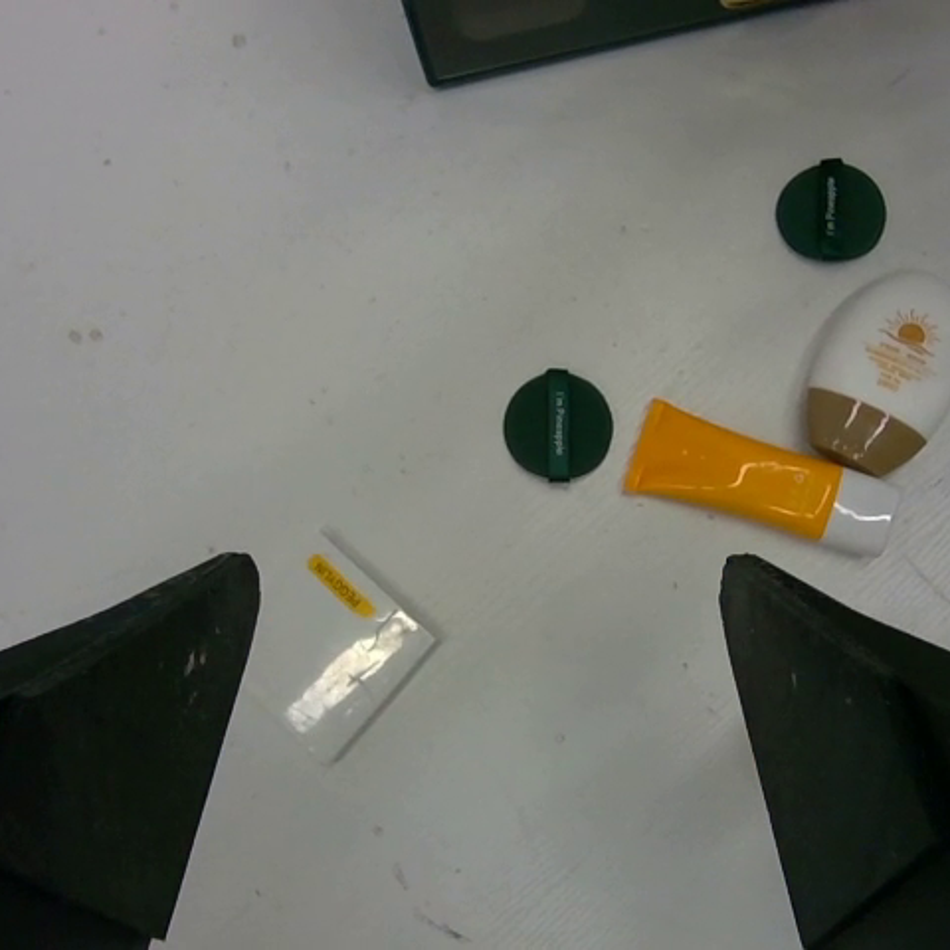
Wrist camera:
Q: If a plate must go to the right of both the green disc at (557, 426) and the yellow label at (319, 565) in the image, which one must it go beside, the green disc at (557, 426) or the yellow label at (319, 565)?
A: the green disc
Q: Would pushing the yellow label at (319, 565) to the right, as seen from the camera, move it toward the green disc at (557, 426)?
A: yes
